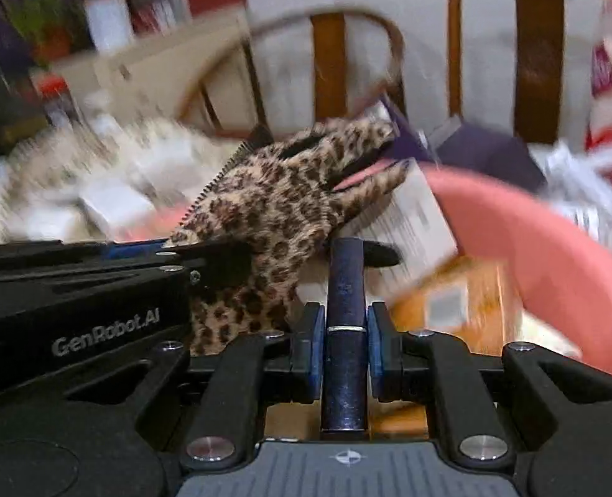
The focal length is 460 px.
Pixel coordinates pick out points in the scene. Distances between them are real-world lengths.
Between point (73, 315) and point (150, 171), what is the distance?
0.549 meters

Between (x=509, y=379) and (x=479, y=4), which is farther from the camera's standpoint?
(x=479, y=4)

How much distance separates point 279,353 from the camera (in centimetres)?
10.1

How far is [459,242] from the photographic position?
0.299 m

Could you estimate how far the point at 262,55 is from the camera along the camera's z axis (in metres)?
1.530

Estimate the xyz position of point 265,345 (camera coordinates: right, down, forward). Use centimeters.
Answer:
(-0.9, 2.1, 9.8)

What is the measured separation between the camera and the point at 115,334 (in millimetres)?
110

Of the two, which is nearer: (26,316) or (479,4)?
(26,316)

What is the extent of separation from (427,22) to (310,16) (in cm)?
37.1

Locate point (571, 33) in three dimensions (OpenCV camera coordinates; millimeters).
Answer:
(703, -562, 995)

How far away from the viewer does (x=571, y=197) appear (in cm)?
35.4

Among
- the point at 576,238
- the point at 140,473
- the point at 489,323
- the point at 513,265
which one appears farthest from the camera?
the point at 513,265

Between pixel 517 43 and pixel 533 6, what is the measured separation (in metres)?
0.090

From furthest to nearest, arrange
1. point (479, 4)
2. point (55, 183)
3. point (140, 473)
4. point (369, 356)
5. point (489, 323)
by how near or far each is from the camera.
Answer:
point (479, 4)
point (55, 183)
point (489, 323)
point (369, 356)
point (140, 473)

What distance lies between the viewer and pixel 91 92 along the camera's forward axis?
3.552ft

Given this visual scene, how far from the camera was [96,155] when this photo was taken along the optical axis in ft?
2.291

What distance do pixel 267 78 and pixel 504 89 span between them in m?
0.825

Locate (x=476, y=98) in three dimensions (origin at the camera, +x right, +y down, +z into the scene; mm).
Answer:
(500, -439, 1258)

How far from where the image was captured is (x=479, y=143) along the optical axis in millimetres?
379

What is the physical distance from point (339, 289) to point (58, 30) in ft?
4.769

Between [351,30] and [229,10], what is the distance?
42.8cm

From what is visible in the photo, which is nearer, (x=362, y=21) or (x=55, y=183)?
(x=55, y=183)

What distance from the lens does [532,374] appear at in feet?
0.234
